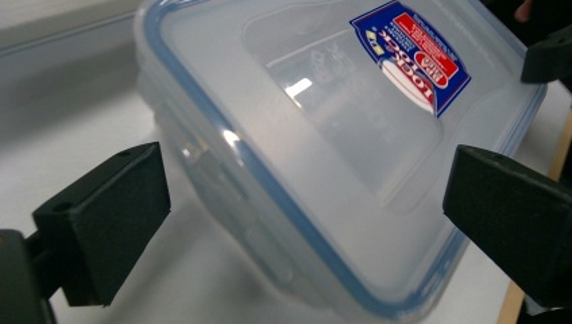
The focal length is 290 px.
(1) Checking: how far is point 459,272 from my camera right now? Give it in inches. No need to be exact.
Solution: 7 inches
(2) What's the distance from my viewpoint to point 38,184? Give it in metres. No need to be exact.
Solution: 0.12 metres
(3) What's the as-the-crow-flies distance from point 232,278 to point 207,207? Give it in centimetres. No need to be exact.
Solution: 3 centimetres
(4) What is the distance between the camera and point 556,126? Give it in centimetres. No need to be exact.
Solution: 30 centimetres
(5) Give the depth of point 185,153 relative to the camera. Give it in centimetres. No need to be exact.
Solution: 14 centimetres
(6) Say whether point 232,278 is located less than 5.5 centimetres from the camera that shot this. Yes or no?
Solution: No
